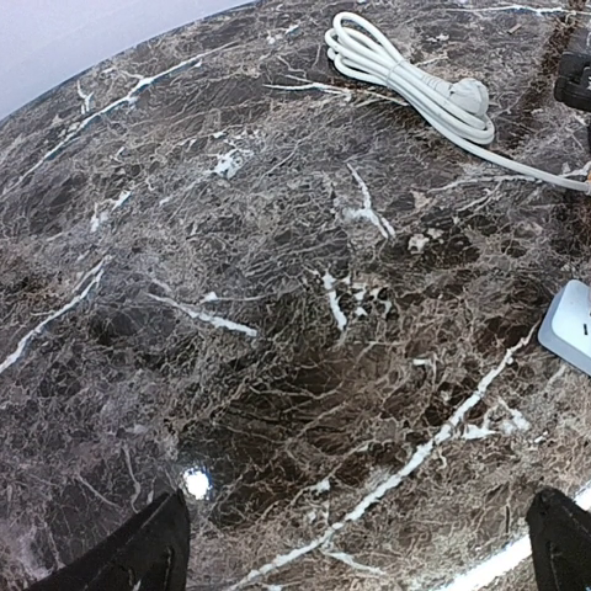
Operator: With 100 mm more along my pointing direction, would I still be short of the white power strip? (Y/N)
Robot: Y
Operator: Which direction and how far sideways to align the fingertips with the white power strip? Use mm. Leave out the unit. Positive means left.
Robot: -134
